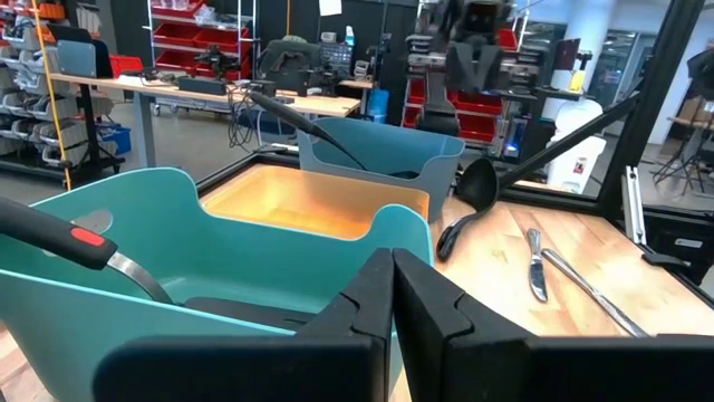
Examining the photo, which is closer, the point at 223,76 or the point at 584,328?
the point at 584,328

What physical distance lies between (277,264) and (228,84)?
2284mm

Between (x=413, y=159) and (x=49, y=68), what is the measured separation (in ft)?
8.233

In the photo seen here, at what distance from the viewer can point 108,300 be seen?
185mm

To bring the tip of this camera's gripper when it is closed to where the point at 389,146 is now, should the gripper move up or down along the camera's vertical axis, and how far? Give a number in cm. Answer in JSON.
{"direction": "up", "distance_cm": 12.9}

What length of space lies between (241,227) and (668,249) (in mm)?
809

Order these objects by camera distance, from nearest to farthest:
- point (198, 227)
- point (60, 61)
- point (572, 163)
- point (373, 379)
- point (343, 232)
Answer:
point (373, 379), point (198, 227), point (343, 232), point (60, 61), point (572, 163)

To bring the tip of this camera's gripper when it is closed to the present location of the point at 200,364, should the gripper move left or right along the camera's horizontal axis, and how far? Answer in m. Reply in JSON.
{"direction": "left", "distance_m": 0.026}

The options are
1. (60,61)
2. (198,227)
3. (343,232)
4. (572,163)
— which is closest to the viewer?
(198,227)

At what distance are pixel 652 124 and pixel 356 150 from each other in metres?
0.546

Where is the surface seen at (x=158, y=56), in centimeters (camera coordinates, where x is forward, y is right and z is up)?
(358.0, -201.1, 147.9)

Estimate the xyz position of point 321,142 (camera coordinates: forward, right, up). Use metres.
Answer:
(0.635, -0.067, 0.109)

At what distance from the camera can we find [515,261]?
1.661 ft

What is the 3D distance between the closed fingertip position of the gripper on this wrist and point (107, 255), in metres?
0.226

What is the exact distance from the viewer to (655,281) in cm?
49.7

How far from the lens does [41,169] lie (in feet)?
8.096

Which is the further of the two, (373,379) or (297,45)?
(297,45)

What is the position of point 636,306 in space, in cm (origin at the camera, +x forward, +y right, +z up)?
(43.5, 33.7, -12.4)

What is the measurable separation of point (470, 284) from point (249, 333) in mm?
326

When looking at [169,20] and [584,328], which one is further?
[169,20]

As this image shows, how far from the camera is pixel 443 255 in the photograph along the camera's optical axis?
0.488 metres

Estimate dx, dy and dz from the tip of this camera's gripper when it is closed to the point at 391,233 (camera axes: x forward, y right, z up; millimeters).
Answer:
(222, 18, -8)

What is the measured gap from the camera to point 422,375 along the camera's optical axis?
73mm

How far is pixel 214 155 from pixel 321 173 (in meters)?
3.067

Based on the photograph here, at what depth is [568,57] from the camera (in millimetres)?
3373

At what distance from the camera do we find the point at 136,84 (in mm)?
2137

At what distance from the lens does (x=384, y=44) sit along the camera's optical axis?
11.406 feet
